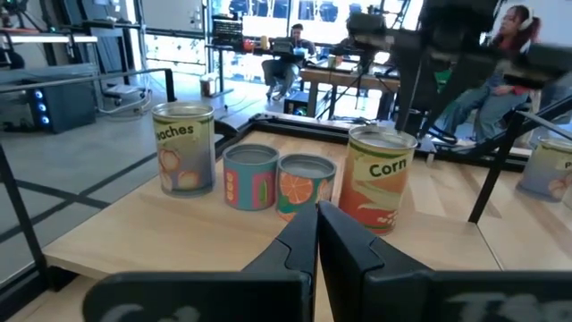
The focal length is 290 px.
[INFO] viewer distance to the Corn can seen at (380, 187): 10.5 inches
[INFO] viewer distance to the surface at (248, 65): 169.9 inches
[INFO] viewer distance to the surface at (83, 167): 82.7 inches
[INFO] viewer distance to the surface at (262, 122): 28.3 inches
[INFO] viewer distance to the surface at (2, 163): 8.4 inches
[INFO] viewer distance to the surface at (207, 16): 150.2 inches
